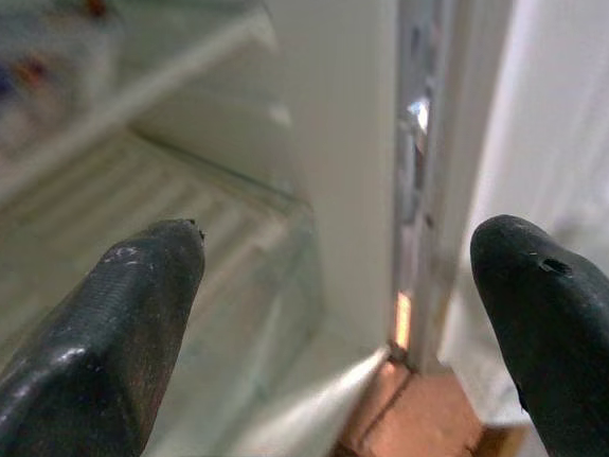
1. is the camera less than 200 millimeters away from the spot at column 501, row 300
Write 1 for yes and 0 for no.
1
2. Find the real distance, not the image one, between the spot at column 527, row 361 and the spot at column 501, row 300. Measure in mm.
14
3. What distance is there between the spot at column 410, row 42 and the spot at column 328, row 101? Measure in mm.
75
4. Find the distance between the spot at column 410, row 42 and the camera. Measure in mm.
232
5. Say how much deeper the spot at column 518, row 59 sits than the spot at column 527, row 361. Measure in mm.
128
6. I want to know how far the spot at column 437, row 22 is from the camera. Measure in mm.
215
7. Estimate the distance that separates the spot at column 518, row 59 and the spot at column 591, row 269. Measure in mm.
174
